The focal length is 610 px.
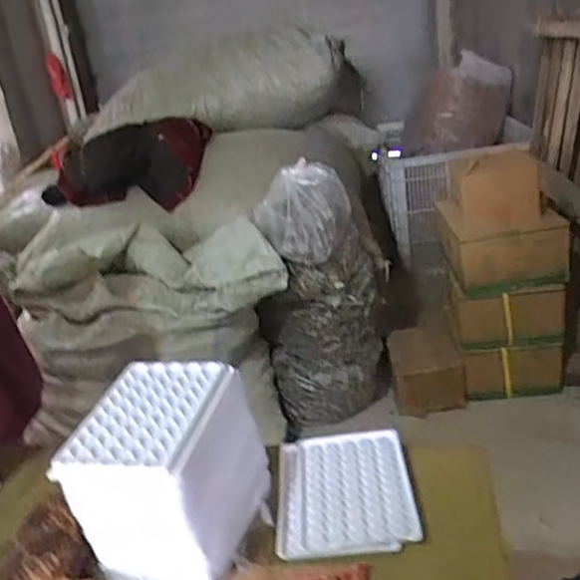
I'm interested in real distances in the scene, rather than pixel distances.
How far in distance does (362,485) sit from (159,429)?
0.627ft

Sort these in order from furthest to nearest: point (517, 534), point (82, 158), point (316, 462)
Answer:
point (82, 158) > point (517, 534) > point (316, 462)

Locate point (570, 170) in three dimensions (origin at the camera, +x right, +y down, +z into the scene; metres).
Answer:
(0.985, -0.418, 2.132)

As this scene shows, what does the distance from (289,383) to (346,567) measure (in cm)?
133.1

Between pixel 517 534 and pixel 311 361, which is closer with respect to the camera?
pixel 517 534

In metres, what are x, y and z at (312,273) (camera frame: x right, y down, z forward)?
(0.061, -0.045, 1.662)

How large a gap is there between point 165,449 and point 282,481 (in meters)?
0.170

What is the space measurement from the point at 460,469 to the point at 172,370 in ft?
0.887

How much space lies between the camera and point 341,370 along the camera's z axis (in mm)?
1795

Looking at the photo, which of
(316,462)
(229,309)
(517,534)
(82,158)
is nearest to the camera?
(316,462)

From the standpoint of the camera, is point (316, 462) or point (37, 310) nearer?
point (316, 462)

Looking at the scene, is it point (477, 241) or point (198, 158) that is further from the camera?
point (198, 158)

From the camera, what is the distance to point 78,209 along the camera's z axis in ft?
7.307

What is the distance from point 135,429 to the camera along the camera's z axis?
0.434 m

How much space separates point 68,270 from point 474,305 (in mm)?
1141

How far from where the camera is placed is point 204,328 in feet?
5.342

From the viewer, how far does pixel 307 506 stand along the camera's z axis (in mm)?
507

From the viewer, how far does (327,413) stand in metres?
1.811

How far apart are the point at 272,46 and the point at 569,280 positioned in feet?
5.717

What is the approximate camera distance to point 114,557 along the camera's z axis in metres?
0.447

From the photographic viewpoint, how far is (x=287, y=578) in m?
0.440

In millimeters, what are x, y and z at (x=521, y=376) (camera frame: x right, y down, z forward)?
(700, 261, 1835)

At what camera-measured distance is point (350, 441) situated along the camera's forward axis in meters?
0.571
